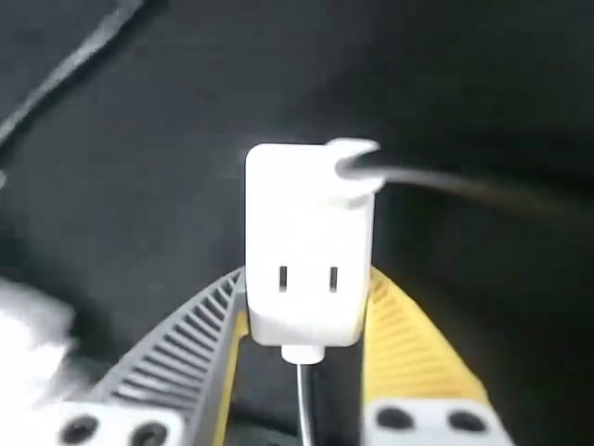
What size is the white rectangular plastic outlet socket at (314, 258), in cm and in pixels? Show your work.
Physical size ≈ 5.4 cm
Edges: (314, 145), (314, 347)
Size in pixels = 347 − 145 = 202 px
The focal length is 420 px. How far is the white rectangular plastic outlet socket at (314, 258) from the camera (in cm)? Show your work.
Depth = focal length × physical size ÷ size in pixels = 420 × 5.4 ÷ 202 = 11.2 cm
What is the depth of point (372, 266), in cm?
12.5
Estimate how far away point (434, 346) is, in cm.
9.4
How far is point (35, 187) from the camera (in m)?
0.149
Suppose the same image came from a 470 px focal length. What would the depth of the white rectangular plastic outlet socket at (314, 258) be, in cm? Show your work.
Depth = focal length × physical size ÷ size in pixels = 470 × 5.4 ÷ 202 = 12.6 cm
